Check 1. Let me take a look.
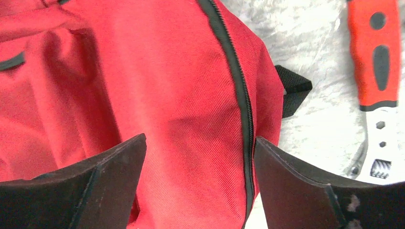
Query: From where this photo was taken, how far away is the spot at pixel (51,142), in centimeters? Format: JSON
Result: {"estimate_cm": 19.9}
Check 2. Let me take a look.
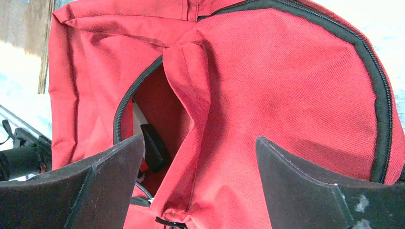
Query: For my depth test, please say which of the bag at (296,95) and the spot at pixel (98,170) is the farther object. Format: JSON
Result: {"estimate": "bag at (296,95)"}
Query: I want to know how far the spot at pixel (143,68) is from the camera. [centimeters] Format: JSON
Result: {"estimate_cm": 22.6}
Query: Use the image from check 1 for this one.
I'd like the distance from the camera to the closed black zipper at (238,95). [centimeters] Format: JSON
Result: {"estimate_cm": 13.1}
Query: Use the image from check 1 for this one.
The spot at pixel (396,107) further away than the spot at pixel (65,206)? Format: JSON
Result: {"estimate": true}
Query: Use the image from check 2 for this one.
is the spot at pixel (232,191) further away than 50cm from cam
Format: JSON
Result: {"estimate": false}
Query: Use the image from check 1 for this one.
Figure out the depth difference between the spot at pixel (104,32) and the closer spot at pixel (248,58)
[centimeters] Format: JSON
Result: {"estimate_cm": 7.3}
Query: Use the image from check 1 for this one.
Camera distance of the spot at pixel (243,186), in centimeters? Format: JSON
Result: {"estimate_cm": 15.7}
